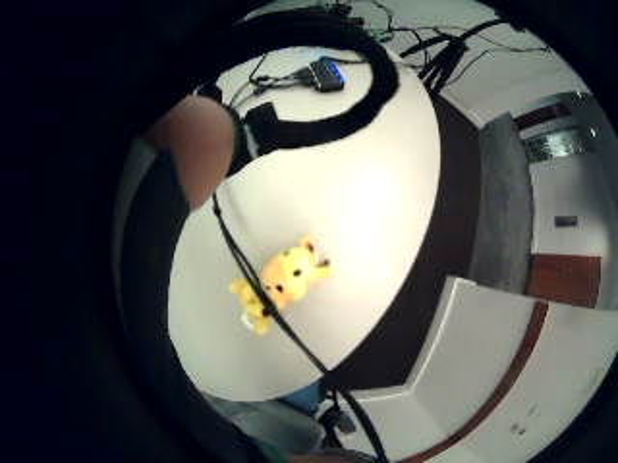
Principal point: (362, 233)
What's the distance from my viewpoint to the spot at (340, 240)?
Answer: 19.5 centimeters
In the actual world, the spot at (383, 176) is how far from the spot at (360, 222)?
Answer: 7.5 centimeters
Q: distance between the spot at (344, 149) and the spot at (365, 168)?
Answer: 4.1 centimeters
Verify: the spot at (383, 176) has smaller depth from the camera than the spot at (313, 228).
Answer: No
